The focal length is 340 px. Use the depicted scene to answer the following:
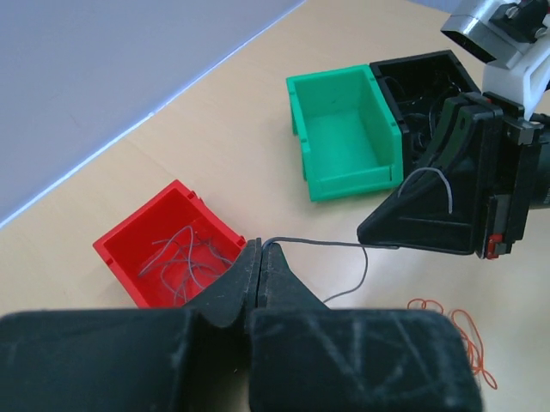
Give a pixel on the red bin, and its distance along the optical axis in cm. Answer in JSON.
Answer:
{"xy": [129, 257], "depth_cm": 40.5}

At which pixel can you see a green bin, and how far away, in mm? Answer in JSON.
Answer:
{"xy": [344, 133], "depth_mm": 512}

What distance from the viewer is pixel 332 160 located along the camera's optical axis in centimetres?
48.8

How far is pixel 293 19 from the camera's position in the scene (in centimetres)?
69.4

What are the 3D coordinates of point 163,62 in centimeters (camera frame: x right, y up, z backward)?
(-18.9, 24.8, -55.6)

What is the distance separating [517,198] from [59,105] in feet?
1.776

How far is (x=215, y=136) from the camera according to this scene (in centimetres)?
54.1

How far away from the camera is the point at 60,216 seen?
1.605 ft

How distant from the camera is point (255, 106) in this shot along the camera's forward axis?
56.8 cm

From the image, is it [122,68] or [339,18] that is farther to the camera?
[339,18]

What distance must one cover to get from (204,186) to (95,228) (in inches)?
6.39

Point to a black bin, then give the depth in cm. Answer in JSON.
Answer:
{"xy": [422, 81], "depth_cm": 49.9}

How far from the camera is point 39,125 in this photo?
1.512ft

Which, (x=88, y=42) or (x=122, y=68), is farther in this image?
(x=122, y=68)

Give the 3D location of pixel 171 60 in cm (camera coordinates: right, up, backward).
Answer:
(-18.0, 25.5, -56.5)

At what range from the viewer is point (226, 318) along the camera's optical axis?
66 mm

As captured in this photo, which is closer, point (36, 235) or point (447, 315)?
point (447, 315)

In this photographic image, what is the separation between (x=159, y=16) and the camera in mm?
506

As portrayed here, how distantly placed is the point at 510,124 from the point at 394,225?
9.7cm

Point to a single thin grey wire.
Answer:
(318, 243)

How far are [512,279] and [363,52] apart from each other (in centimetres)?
45.2
